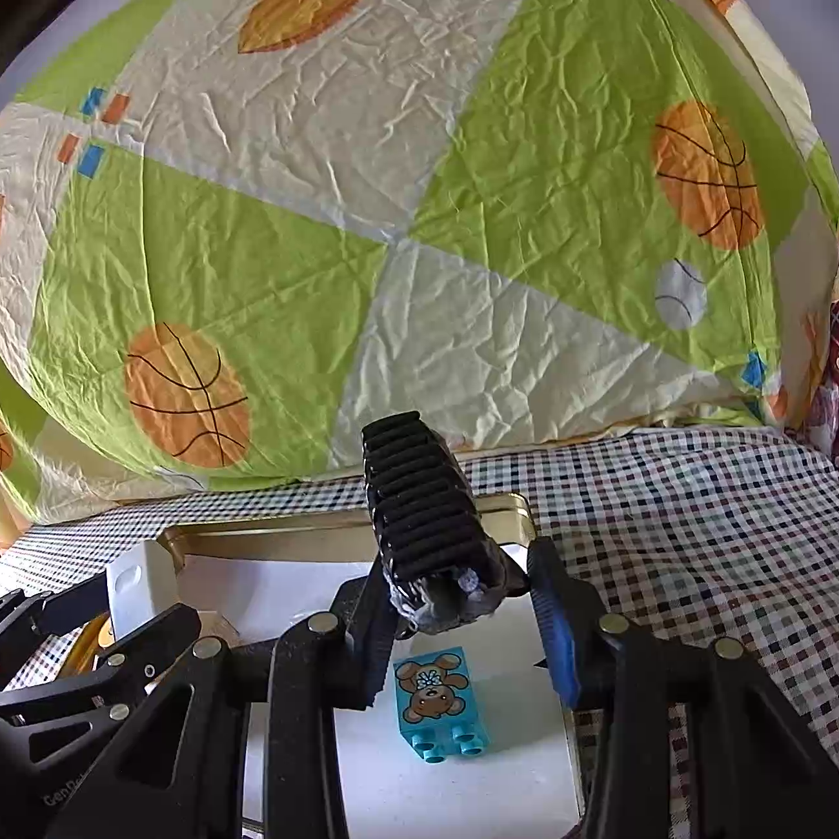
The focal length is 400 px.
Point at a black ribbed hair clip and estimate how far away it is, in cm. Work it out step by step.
Location: (422, 510)
Endpoints: (378, 550), (471, 493)
Span in pixels = √((471 - 378)² + (550 - 493)²) = 109 px
Actual span ≈ 2.9 cm
Distance from the camera = focal length · actual span / span in pixels = 400 · 2.9 / 109 = 10.6 cm
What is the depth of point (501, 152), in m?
0.258
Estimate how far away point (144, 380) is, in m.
0.301
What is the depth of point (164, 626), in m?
0.106
